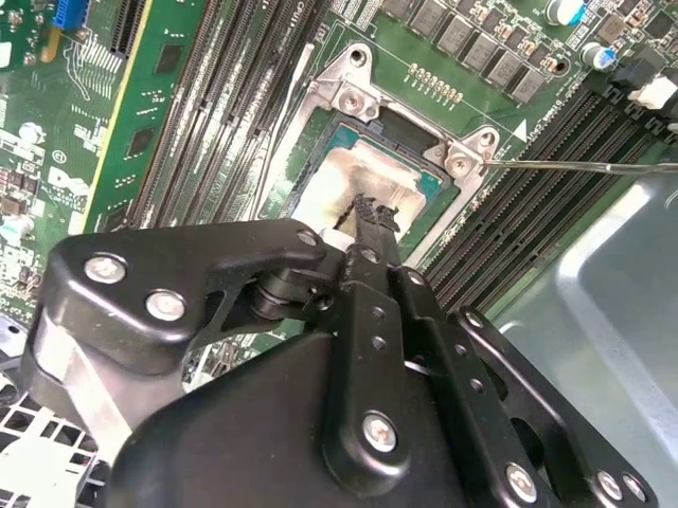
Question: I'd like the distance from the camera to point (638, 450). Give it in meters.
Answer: Its depth is about 0.126 meters.

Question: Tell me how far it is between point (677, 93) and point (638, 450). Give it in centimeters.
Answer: approx 11.1 centimeters

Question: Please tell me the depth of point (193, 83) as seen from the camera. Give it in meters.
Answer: Around 0.144 meters.

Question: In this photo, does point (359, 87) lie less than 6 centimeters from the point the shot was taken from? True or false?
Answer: false

